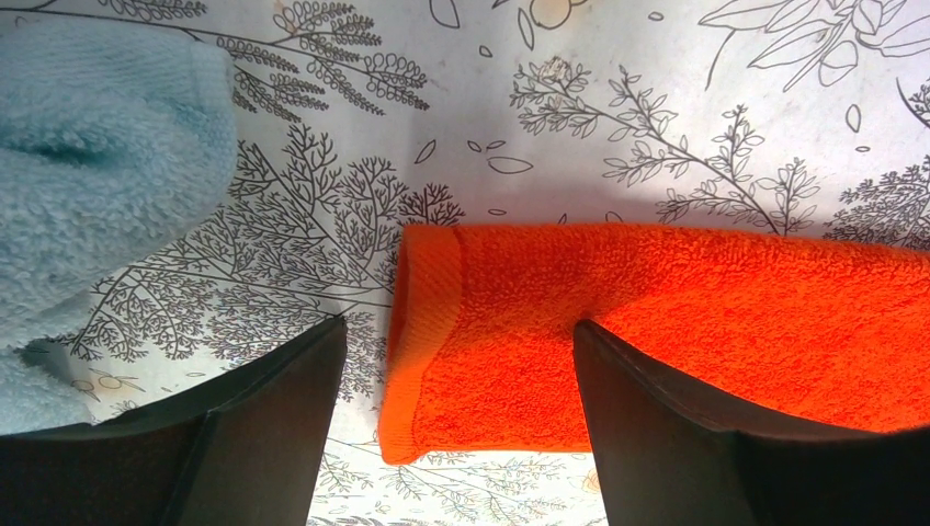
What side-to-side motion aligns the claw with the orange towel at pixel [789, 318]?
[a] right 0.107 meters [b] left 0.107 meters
a
